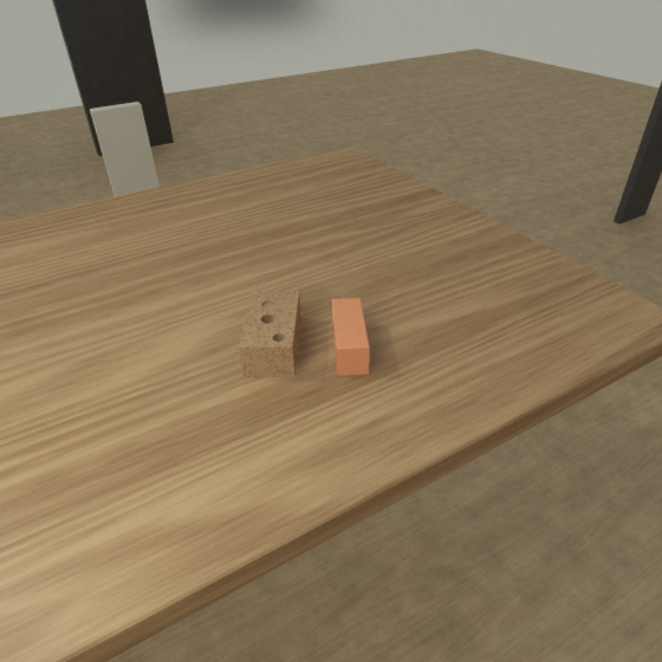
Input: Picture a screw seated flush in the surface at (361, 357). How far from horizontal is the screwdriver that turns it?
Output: 0°.
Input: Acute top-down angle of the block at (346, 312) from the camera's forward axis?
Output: 2°.
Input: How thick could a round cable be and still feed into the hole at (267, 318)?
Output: 1.5 cm.
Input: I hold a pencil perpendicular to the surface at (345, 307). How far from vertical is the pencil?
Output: 0°.
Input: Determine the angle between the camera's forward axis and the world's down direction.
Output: 52°.
